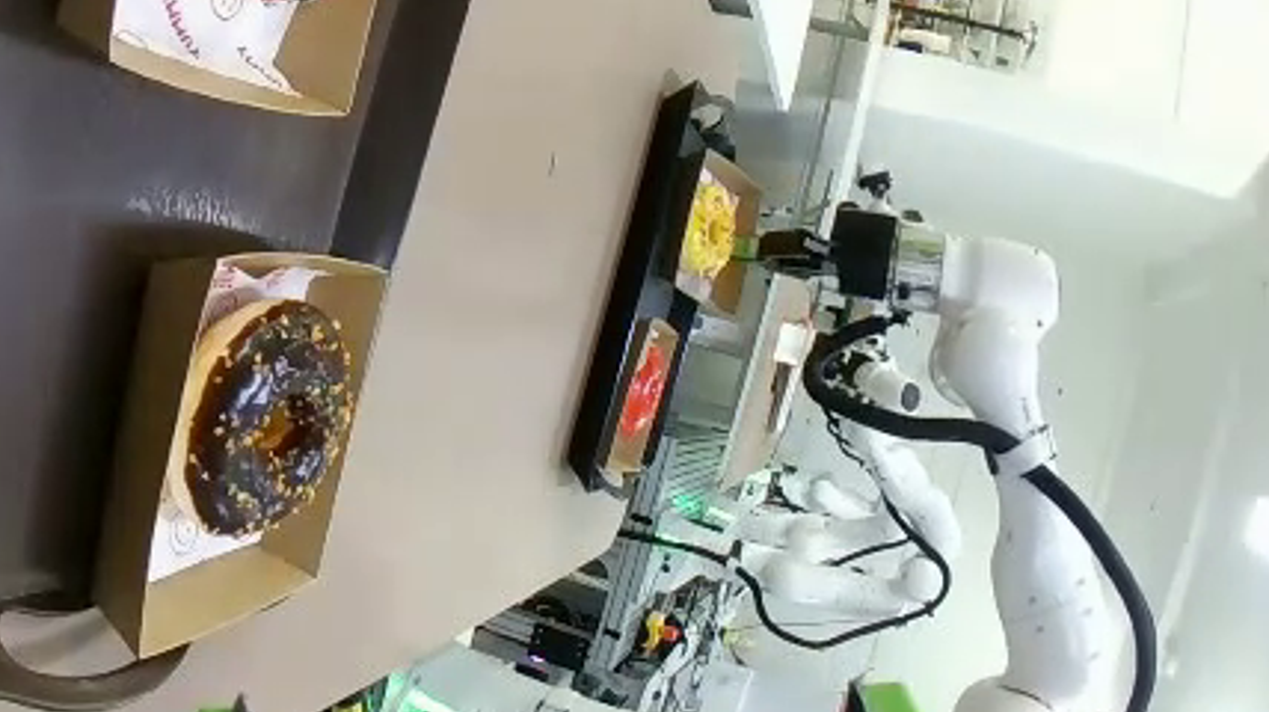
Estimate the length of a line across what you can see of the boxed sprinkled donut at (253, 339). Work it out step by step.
Physical span ≈ 14.8 cm
Edges: (187, 643), (273, 255)
Span in pixels = √((273 − 187)² + (643 − 255)²) = 397 px
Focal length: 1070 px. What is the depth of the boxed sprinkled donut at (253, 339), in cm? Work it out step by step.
Distance from the camera = focal length × physical span / span in pixels = 1070 × 14.8 / 397 = 39.9 cm
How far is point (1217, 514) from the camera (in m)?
3.37
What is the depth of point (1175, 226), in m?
4.06
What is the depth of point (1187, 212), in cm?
400.0
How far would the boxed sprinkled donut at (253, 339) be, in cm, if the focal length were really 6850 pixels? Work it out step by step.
Distance from the camera = focal length × physical span / span in pixels = 6850 × 14.8 / 397 = 255.4 cm
